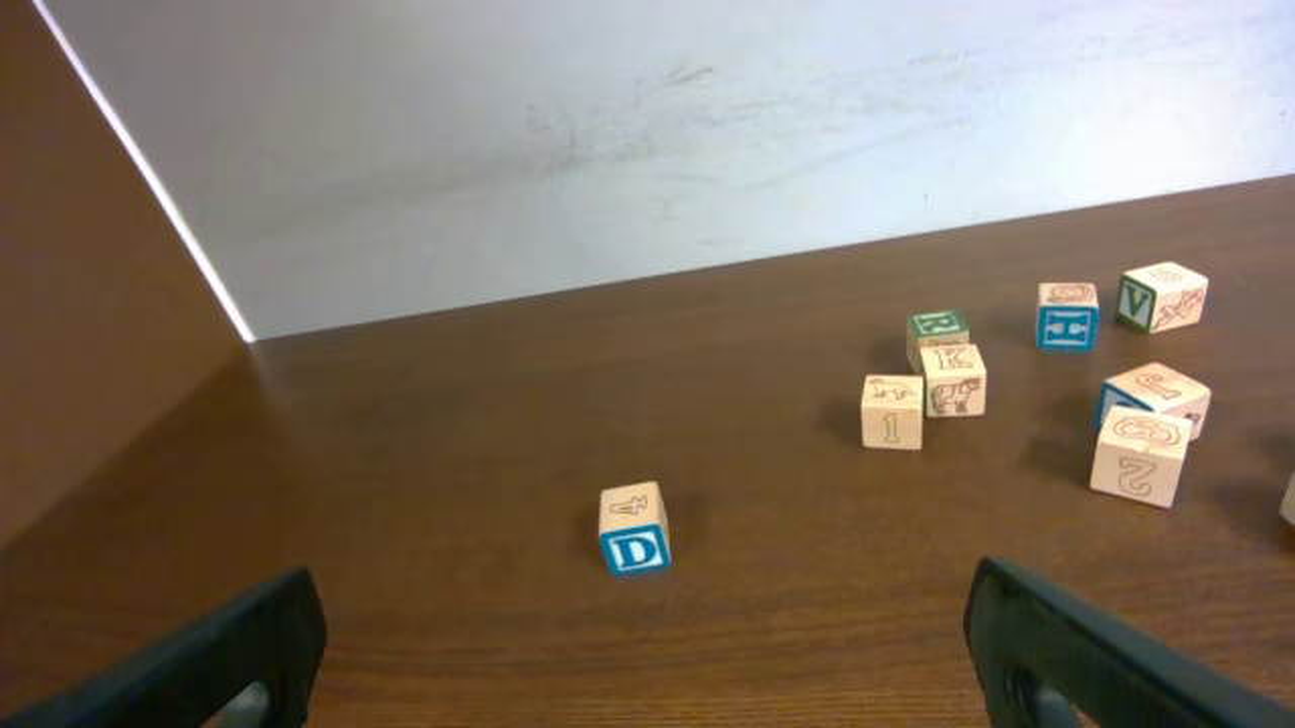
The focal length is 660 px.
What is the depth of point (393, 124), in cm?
58.1
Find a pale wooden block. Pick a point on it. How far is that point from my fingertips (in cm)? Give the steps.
Where the fingertips would meet: pixel (644, 597), depth ≈ 9.5 cm
Pale wooden block: pixel (1144, 437), depth ≈ 28.3 cm
Forward = object depth − fingertip depth = 28.3 − 9.5 = 18.8 cm
Right of the fingertips ≈ 21.5 cm
Down from the fingertips ≈ -0.2 cm
Straight-line distance = √(forward² + right² + down²) = √(18.8² + 21.5² + (-0.2)²) = 28.6 cm
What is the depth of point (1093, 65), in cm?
50.8
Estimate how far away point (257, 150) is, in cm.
60.6
